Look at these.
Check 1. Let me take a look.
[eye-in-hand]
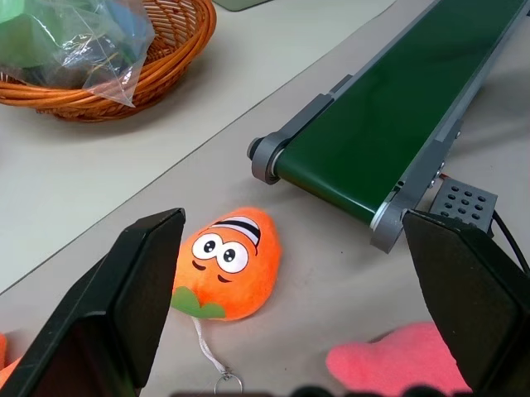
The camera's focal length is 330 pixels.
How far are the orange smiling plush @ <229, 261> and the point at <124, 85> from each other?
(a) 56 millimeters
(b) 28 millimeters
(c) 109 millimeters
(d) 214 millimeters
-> d
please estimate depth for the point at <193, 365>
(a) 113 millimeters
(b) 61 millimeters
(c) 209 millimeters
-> c
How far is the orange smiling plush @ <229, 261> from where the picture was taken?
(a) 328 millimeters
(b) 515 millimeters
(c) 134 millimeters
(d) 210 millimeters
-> d
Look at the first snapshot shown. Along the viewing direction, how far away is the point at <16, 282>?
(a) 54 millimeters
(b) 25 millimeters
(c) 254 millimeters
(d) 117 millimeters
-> c
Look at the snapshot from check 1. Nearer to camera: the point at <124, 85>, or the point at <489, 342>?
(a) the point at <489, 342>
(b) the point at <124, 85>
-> a
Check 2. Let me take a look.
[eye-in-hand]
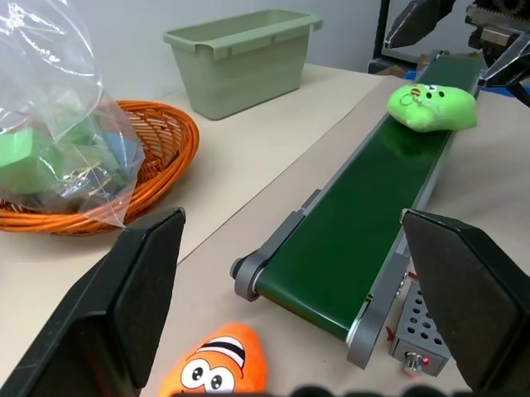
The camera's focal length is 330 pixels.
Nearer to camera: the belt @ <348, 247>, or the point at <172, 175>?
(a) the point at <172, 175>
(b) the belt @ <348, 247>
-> b
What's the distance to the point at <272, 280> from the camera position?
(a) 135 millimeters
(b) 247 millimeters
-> b
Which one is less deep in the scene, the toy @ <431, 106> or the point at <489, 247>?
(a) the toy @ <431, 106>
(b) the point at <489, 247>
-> b
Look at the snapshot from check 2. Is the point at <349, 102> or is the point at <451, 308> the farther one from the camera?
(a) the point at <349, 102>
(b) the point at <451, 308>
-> a
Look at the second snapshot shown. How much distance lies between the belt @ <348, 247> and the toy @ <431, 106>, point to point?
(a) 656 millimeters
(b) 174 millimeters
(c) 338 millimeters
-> b
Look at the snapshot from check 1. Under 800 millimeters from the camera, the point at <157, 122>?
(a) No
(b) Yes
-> b
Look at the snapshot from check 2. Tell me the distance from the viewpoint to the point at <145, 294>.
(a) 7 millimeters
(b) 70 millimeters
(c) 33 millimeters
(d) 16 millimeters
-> b
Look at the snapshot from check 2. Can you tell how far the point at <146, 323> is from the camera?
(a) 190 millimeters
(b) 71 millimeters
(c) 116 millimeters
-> b
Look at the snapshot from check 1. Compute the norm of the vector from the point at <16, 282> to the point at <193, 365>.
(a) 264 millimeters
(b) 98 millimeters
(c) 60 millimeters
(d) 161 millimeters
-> d
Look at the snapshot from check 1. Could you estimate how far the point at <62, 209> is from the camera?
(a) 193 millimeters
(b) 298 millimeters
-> b
